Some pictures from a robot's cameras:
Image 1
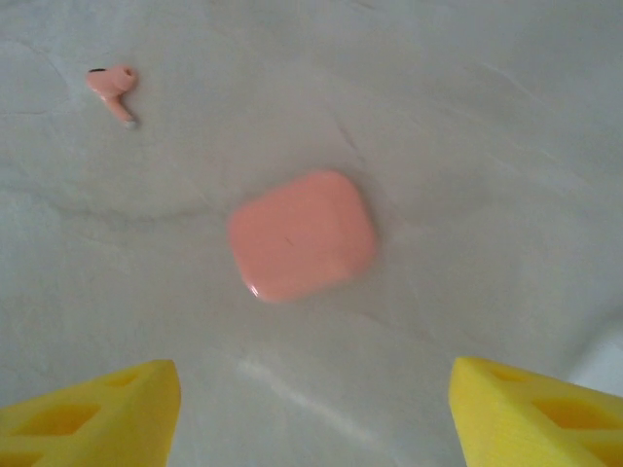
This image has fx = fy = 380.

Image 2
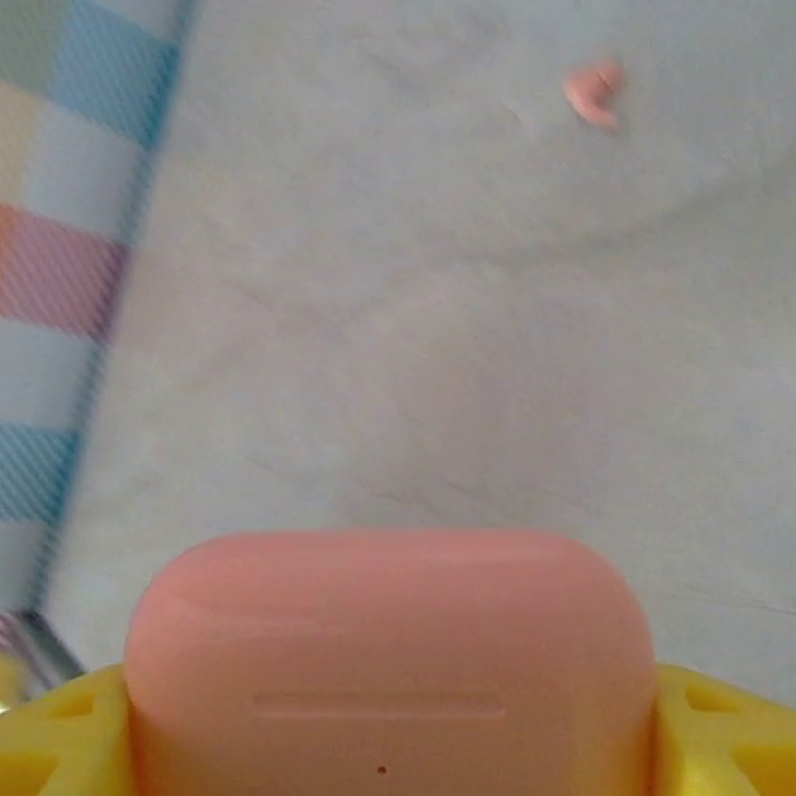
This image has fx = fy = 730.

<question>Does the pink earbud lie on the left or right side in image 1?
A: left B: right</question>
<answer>A</answer>
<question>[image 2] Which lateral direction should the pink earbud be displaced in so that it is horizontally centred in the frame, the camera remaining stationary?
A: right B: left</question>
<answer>B</answer>
